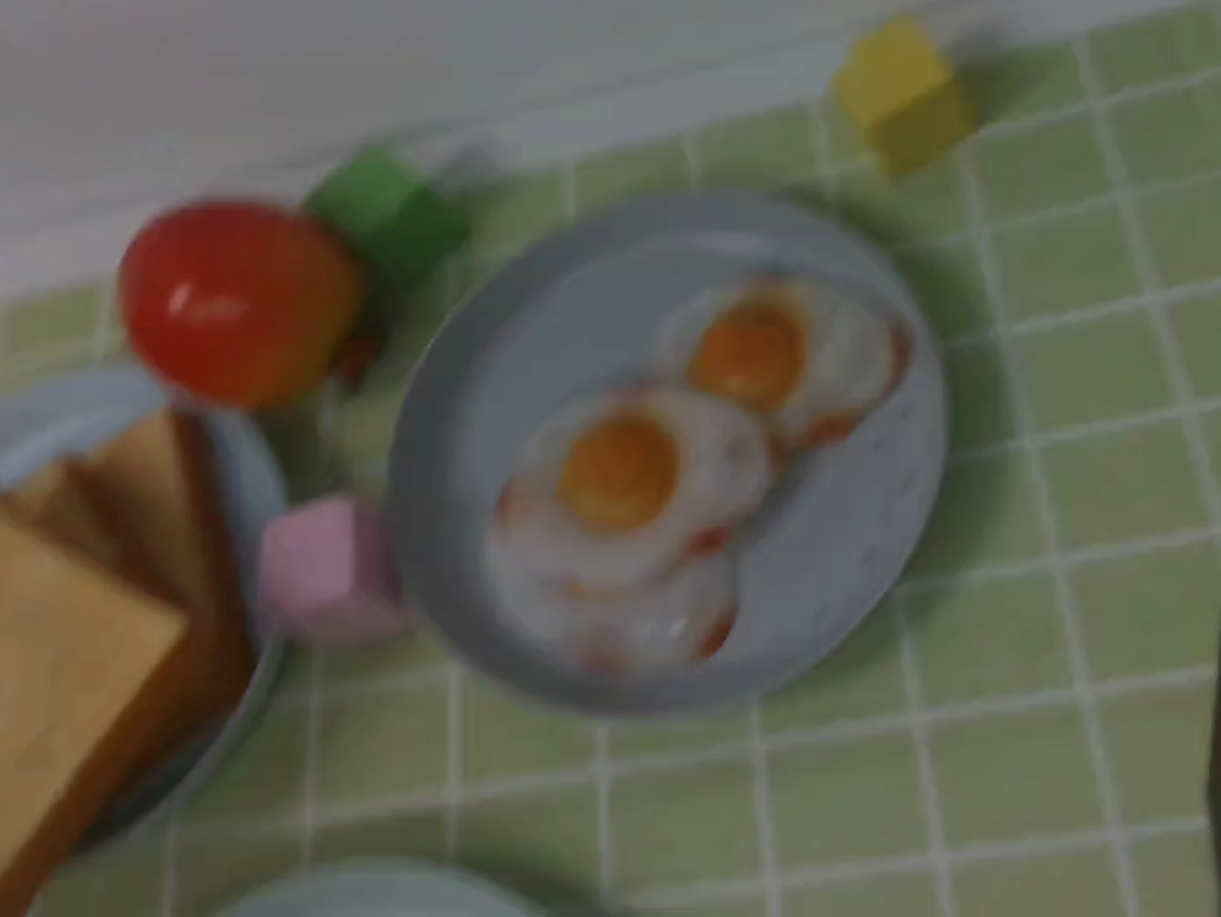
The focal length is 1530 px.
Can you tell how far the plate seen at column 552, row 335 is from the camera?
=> Roughly 53.1 cm
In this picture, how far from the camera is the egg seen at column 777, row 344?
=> Roughly 49.5 cm
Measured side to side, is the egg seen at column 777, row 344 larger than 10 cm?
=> No
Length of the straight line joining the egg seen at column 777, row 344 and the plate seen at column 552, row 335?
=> Roughly 8.7 cm
